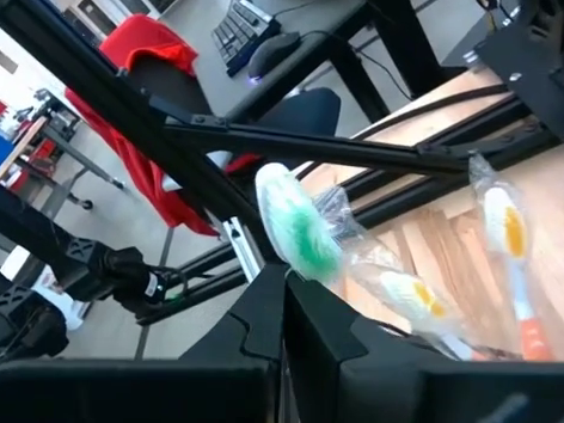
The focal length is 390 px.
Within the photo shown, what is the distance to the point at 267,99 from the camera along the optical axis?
74.3 centimetres

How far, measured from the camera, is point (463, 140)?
0.433 m

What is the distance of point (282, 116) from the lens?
1381 mm

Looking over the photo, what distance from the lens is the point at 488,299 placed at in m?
0.333

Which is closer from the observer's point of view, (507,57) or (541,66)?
(541,66)

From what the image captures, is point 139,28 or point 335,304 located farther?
point 139,28

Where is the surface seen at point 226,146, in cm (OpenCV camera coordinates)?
(-5.4, -6.3, 37.1)

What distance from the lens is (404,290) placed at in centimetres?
16.8

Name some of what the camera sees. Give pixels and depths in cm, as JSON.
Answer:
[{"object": "wrapped green-headed toothbrush", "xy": [299, 231], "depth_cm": 9.8}]

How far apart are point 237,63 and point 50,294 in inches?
90.78

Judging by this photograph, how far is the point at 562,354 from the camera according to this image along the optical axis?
0.284 meters

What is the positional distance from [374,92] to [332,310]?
4.686 ft

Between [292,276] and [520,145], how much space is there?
0.366 metres

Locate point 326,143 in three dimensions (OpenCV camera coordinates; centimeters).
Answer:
(4.2, -6.5, 37.7)

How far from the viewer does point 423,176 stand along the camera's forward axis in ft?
1.407

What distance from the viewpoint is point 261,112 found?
763 millimetres

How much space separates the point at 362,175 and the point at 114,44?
109.4 centimetres
